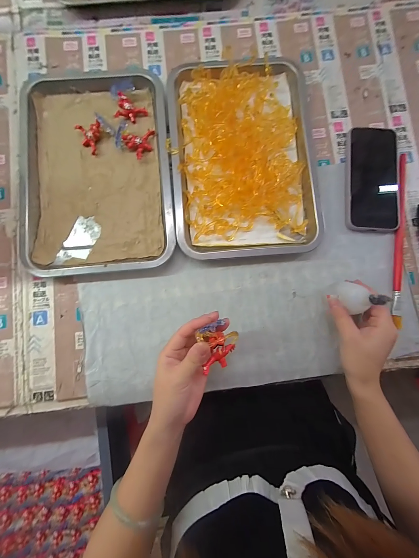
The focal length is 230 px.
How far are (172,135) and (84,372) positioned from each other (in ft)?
1.199

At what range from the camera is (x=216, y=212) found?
1.127 ft

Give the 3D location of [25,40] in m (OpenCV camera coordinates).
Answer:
(-0.303, -0.394, 0.375)

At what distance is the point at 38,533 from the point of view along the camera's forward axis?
0.527 meters

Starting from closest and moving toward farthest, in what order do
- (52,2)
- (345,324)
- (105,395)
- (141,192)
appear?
(345,324) < (105,395) < (141,192) < (52,2)

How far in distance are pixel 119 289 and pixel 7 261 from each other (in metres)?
0.167

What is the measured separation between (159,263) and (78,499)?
25.00 inches

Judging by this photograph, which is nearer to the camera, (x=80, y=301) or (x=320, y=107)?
(x=80, y=301)

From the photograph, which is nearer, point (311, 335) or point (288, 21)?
point (311, 335)

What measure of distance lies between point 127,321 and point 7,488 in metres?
0.593

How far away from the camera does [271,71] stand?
36.2cm

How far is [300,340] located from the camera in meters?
0.328

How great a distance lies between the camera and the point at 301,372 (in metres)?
0.324

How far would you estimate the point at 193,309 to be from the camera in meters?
0.329

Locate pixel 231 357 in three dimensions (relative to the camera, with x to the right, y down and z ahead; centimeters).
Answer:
(3.1, 11.2, 32.4)

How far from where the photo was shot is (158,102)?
0.348 meters

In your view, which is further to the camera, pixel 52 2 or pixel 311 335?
pixel 52 2

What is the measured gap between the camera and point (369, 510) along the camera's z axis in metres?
0.280

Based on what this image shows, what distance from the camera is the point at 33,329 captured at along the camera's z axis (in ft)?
1.050

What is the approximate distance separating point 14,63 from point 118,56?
6.62 inches

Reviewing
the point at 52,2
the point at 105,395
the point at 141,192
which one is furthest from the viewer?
the point at 52,2

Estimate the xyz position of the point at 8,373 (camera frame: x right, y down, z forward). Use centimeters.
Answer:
(-27.6, 13.0, 31.3)

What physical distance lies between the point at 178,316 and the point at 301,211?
24.3cm
